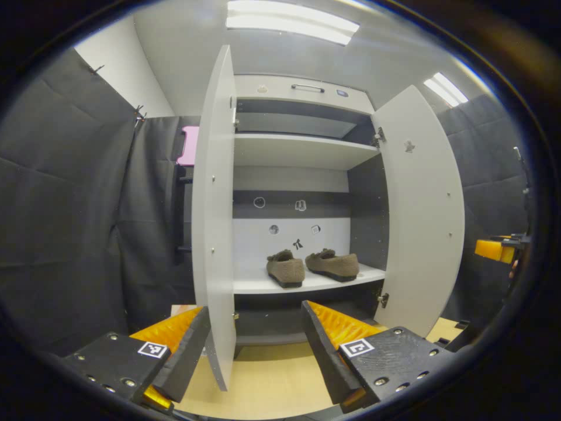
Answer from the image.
measured depth of the shoe cabinet at (301, 93)	53 centimeters
measured depth of the spot at pixel (238, 137)	49 centimeters
measured depth of the spot at pixel (168, 256)	85 centimeters
measured depth of the spot at pixel (235, 177)	70 centimeters
measured depth of the spot at pixel (242, 239)	69 centimeters
measured depth of the spot at pixel (369, 99)	59 centimeters
the spot at pixel (281, 252) depth value	60 centimeters
